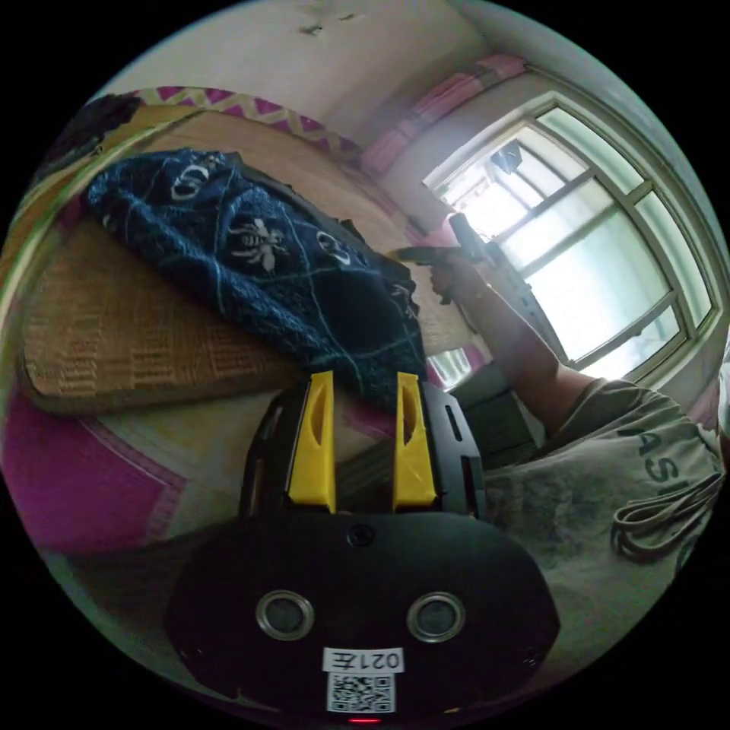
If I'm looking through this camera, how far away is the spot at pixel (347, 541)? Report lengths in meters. 0.045
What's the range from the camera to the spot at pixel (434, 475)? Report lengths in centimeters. 6.8
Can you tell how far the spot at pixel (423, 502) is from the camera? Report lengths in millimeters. 61
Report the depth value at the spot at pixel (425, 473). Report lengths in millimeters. 69
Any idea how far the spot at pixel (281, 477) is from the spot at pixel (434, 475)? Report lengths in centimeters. 5.4
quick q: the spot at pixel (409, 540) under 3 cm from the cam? no
